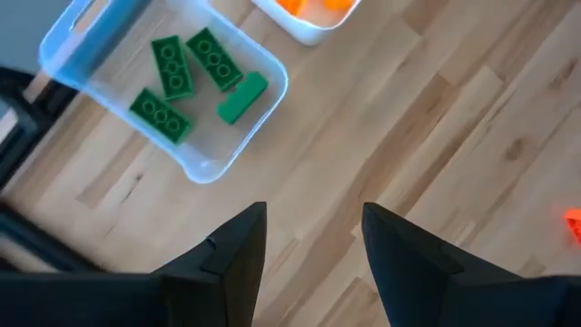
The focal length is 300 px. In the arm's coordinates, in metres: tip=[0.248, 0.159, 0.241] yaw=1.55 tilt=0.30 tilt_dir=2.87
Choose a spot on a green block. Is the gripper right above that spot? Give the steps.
Green block: pixel (212, 57)
Spot straight below the gripper: (285, 171)
Offset right in the picture ≈ -0.081 m
Offset up in the picture ≈ 0.128 m
Picture right, in the arm's axes = (cos(yaw), sin(yaw)) = (cos(1.55), sin(1.55)) = (0.021, 1.000)
Picture up, in the arm's axes = (-sin(yaw), cos(yaw)) = (-1.000, 0.021)
Move = offset right × picture right + offset up × picture up = -0.081 × (0.021, 1.000) + 0.128 × (-1.000, 0.021) = (-0.130, -0.078) m
New position = tip + move = (0.248, 0.159) + (-0.130, -0.078) = (0.118, 0.081) m
Length of the move = √((-0.130)² + (-0.078)²) = 0.152 m
Lined up (within 0.02 m)? 0.152 ≥ 0.02, so no
